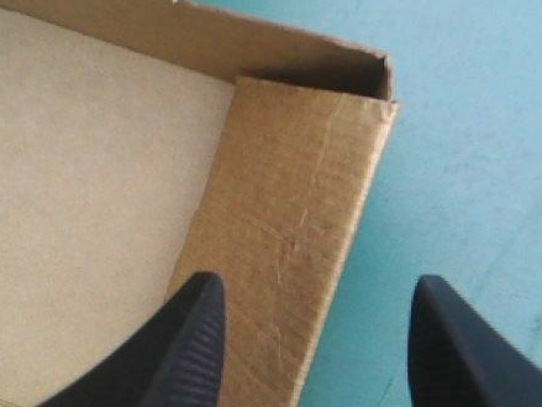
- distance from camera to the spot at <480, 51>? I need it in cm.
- 26.9 centimetres
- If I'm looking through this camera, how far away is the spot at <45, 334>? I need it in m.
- 0.291 metres
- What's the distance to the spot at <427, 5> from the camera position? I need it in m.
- 0.270 metres
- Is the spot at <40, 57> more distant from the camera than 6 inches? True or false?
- true
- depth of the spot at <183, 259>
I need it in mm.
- 277 millimetres
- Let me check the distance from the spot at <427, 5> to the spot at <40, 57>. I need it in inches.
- 7.0 inches
